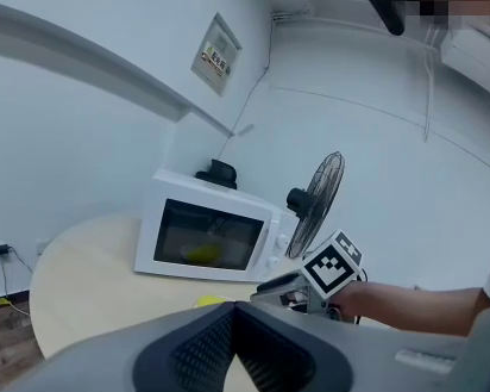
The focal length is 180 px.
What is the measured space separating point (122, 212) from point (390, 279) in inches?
92.65

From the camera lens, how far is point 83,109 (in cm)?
72.2

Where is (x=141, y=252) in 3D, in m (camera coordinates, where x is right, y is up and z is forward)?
(-0.250, -0.133, 0.381)

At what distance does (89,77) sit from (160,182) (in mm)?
945

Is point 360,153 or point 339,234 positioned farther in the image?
point 360,153

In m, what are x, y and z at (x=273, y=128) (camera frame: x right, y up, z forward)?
(0.302, 0.699, 1.816)

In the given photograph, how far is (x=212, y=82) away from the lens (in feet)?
4.44

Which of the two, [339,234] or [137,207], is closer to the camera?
[339,234]

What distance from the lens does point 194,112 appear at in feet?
4.56

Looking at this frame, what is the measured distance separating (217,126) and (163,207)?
1468 mm

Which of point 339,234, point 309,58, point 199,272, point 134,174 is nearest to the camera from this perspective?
point 339,234

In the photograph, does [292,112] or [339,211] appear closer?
[339,211]

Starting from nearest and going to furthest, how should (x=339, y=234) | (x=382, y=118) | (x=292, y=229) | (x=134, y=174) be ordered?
(x=339, y=234) → (x=292, y=229) → (x=134, y=174) → (x=382, y=118)

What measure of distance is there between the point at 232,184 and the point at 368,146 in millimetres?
1353

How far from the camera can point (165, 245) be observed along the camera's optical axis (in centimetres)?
40.5

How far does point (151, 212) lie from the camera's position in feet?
1.23

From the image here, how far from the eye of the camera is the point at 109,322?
22.6 cm

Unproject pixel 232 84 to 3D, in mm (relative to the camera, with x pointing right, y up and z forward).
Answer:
(-103, 1065, 1588)

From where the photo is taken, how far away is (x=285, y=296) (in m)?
0.27

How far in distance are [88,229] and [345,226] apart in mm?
1794

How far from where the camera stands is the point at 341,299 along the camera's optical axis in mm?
242

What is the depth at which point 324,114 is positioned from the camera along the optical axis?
165.4cm

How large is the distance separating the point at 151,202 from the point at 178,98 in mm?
1126
